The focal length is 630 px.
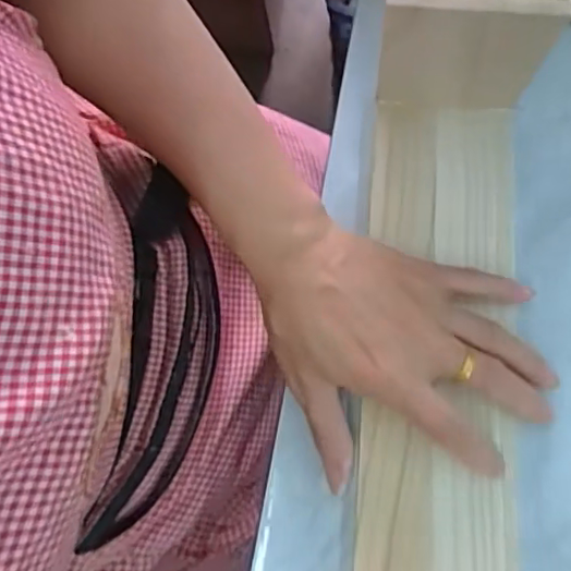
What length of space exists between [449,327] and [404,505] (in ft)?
0.362

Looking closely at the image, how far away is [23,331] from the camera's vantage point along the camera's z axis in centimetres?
20.6

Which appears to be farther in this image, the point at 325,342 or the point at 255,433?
the point at 255,433

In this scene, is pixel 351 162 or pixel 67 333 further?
pixel 351 162

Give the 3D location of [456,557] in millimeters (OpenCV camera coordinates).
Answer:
(97, 152, 363)

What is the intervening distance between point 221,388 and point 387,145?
18.4 cm

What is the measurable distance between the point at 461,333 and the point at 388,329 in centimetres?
4.2

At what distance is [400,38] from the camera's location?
12.14 inches

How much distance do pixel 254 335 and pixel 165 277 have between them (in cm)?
8.3

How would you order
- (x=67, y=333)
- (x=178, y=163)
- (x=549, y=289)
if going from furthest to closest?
(x=549, y=289) > (x=178, y=163) > (x=67, y=333)

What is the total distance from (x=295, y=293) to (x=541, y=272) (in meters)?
0.158

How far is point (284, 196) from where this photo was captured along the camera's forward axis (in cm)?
32.7

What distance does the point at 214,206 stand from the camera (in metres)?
0.322

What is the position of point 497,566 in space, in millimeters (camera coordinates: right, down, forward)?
(119, 156, 357)

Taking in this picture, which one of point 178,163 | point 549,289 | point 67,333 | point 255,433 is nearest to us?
point 67,333

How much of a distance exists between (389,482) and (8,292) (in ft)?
0.817

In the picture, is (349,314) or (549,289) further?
(549,289)

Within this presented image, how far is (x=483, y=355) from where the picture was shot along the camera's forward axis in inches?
13.08

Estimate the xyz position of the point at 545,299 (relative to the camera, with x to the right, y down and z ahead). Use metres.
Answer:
(0.158, 0.008, 0.369)

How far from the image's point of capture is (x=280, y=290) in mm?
327

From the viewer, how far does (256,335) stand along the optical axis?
0.421m

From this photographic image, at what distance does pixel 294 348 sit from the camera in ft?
1.102

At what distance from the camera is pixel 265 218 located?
0.323m
